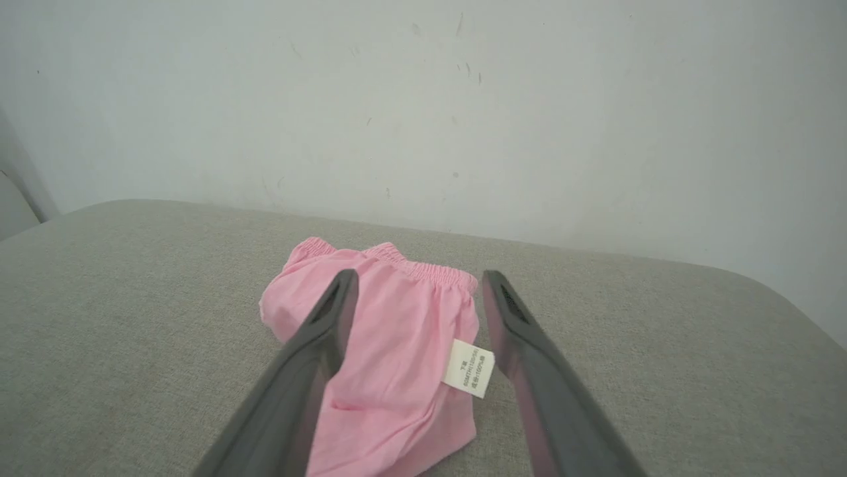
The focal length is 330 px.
Input: For this image, determine the depth of the label.
A: 12.7 centimetres B: 18.4 centimetres
Output: B
Input: Looking at the picture, what's the actual width of the label?
A: 7.1 centimetres B: 4.2 centimetres C: 2.4 centimetres
Output: C
